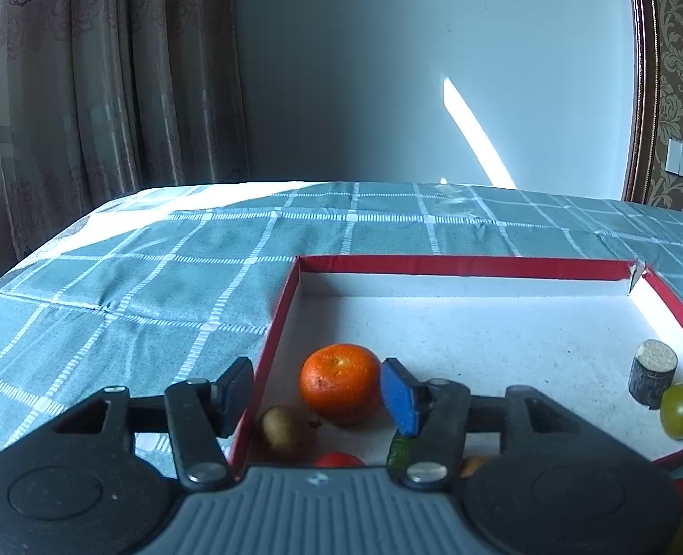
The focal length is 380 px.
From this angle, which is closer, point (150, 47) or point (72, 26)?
point (72, 26)

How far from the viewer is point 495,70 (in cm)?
85.6

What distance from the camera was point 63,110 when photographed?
1.922 ft

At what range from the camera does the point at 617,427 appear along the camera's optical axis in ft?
0.54

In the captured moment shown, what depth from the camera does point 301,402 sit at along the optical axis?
0.20 meters

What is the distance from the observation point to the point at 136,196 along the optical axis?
1.836 ft

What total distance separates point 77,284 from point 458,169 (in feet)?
3.30

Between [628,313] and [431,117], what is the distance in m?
0.88

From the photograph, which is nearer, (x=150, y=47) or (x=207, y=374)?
(x=207, y=374)

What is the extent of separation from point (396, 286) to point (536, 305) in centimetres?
11.8

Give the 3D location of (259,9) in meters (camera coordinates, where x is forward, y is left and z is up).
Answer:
(0.969, 0.253, 0.869)

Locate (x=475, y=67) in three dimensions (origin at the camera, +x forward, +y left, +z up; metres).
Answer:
(0.874, -0.378, 0.577)

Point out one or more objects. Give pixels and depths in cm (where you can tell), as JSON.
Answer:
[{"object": "green fruit", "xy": [681, 410]}, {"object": "red-rimmed white tray", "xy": [459, 262], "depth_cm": 27.9}, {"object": "red tomato", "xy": [338, 459]}, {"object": "brown kiwi", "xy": [285, 431], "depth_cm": 15.3}, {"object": "dark cork-topped cylinder", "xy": [655, 378]}, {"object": "orange mandarin", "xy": [341, 383], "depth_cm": 17.5}]

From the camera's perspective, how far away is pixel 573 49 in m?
0.73

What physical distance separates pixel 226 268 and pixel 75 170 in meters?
0.62

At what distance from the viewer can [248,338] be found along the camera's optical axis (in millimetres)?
248

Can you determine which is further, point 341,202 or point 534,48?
point 534,48

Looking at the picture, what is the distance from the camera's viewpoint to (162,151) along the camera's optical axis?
854mm
